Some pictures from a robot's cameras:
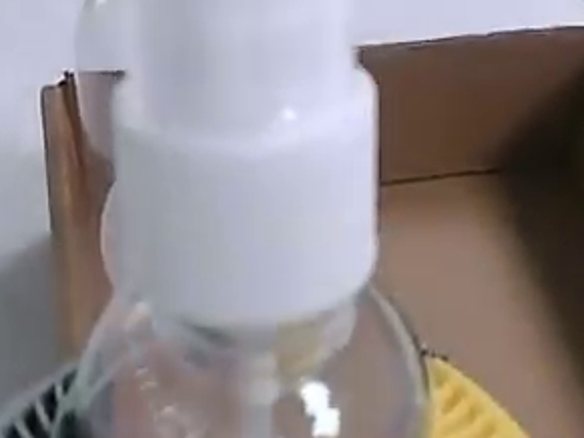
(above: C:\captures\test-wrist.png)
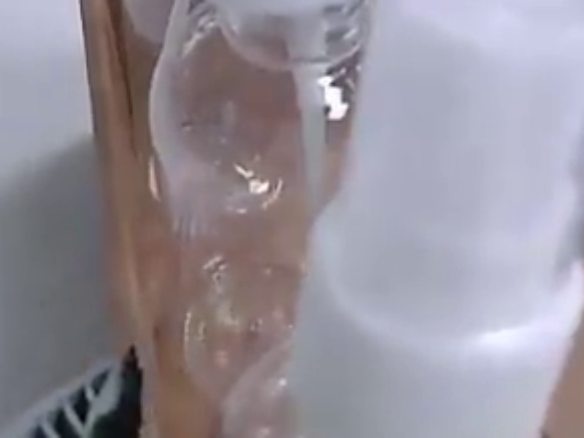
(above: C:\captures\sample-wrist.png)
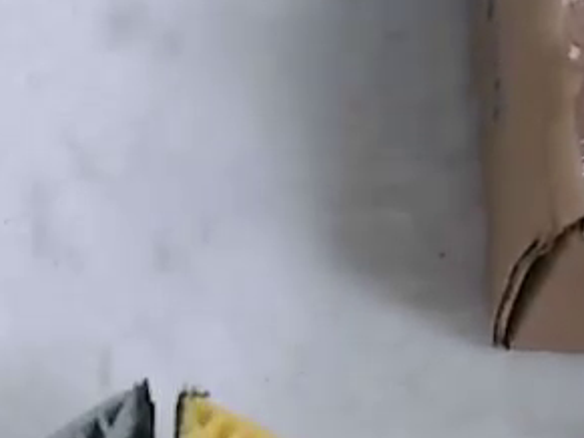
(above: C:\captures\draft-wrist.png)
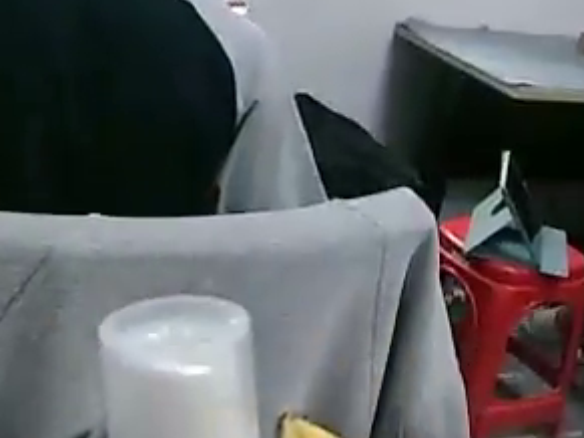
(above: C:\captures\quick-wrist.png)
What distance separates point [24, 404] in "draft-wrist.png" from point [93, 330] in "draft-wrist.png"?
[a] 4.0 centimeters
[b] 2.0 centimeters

b

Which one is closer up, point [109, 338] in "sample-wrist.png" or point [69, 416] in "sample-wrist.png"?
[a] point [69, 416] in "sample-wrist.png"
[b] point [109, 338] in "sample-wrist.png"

a

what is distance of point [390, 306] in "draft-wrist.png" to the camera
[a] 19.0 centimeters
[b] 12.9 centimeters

a

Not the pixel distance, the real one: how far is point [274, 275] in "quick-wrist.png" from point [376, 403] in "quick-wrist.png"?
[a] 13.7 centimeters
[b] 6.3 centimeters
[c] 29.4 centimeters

a

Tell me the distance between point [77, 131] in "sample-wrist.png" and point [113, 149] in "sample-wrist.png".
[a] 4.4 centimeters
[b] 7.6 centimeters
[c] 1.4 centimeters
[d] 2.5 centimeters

b

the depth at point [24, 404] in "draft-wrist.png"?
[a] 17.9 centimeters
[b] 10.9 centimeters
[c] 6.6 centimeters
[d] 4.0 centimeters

a

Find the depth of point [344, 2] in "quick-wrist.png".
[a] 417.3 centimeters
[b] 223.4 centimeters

b

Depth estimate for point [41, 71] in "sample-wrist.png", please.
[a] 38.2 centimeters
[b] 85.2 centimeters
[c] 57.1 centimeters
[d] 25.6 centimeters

d

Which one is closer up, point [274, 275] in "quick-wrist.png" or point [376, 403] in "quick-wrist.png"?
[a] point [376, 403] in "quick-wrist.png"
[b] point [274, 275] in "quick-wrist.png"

b

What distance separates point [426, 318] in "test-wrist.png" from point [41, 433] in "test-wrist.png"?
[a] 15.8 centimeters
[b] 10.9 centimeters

a

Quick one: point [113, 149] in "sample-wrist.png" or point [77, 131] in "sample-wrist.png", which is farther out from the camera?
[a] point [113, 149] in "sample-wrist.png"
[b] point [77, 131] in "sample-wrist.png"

b

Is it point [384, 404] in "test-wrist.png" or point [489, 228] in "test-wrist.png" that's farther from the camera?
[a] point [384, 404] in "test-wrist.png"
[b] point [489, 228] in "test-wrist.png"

b

